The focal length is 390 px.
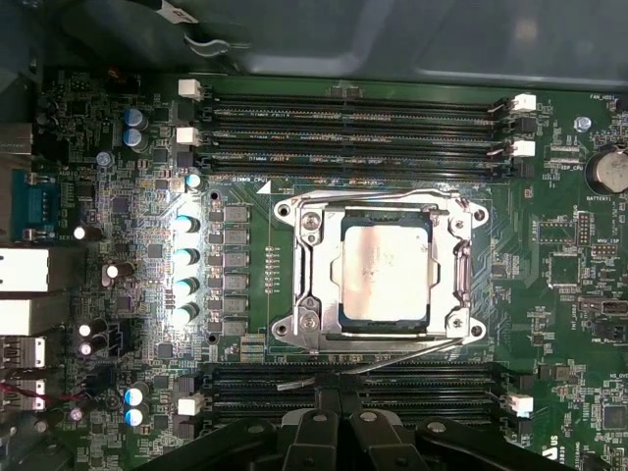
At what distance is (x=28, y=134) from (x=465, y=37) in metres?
0.18

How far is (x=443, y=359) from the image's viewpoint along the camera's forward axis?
189mm

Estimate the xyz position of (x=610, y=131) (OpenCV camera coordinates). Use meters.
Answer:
(0.151, -0.055, 0.195)

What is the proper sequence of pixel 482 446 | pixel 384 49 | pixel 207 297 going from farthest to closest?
pixel 207 297 → pixel 384 49 → pixel 482 446

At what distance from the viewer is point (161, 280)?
18.1 cm

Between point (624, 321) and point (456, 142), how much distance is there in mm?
126

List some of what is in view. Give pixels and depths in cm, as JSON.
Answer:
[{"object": "motherboard", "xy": [109, 177], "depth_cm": 18.0}]

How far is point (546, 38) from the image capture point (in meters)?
0.15

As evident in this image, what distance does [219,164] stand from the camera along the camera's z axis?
0.18m

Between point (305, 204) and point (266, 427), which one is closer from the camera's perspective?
point (266, 427)

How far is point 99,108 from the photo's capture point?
17.9cm

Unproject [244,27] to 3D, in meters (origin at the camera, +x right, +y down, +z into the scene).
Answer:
(-0.027, -0.084, 0.152)

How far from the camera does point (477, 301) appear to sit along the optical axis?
19.1cm

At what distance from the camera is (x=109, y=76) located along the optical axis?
0.17m

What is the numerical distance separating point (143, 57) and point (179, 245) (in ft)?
0.28

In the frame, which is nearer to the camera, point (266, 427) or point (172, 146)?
point (266, 427)

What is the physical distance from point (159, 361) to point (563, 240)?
20.7cm

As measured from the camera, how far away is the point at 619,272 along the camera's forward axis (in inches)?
7.72
